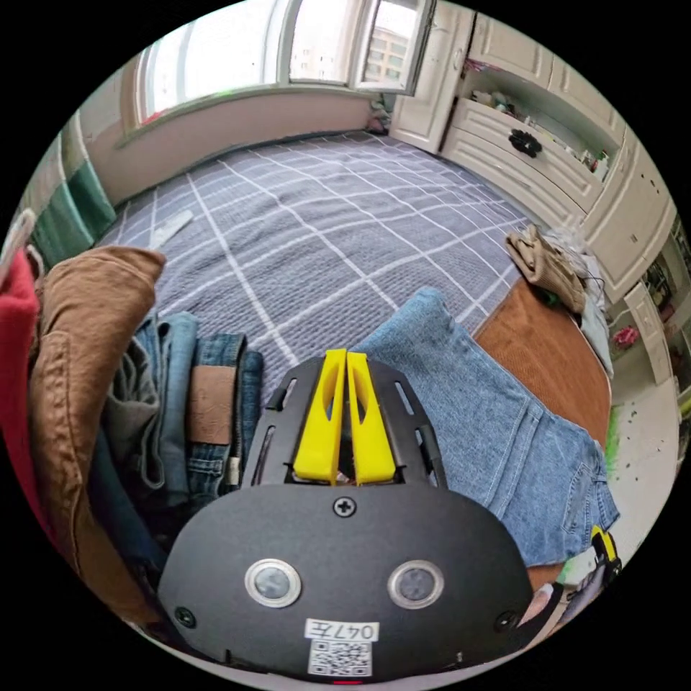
### The spot at pixel (509,294) vs the spot at pixel (500,323): is the first one nearer the camera? Yes or no?
no

### The spot at pixel (344,256) vs the spot at pixel (454,468): is the first one nearer the camera? Yes or no?
no

### The spot at pixel (279,273) vs the spot at pixel (502,505): is the first one nearer the camera? Yes or no?
no

### Checking: how far is the spot at pixel (322,175) from my camera right now?
roughly 1.252 meters

### What distance separates the spot at pixel (500,323) from the spot at pixel (344,256)?
roughly 0.788 meters

### Not the pixel distance, the real one: how far is the spot at pixel (509,294) from the spot at pixel (322,175)?
roughly 1.602 meters

### Could you tell me how far apart the spot at pixel (279,273) and the spot at pixel (454,468) really are?
roughly 0.900 meters

